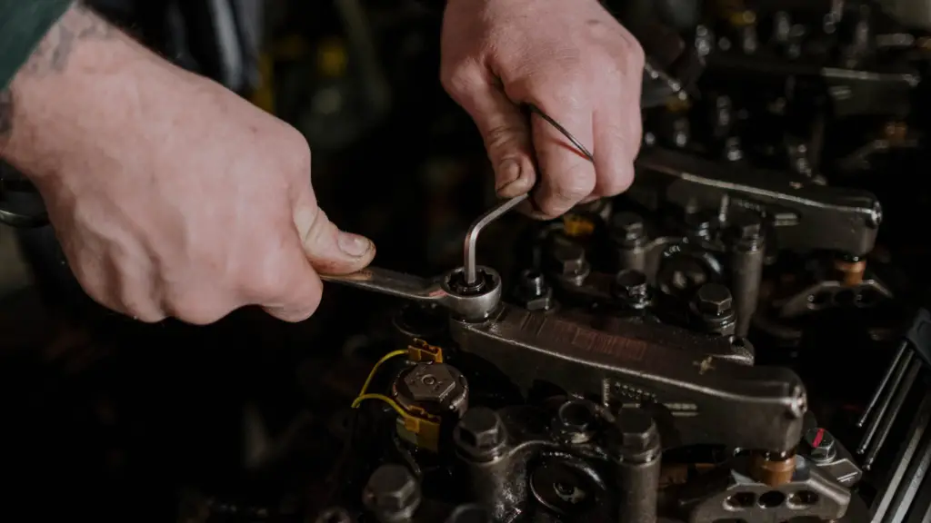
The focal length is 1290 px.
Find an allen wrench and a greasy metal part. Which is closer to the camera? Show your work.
Allen wrench: pixel (507, 203), depth ≈ 56.5 cm
Greasy metal part: pixel (645, 374), depth ≈ 49.4 cm
Comparison: 49.4 < 56.5
Closer: greasy metal part
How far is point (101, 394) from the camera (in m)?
0.700
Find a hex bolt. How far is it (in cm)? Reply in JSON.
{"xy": [392, 493], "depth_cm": 47.7}
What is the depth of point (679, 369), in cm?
49.5
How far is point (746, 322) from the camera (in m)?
0.607
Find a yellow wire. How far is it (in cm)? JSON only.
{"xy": [381, 399], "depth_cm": 52.8}
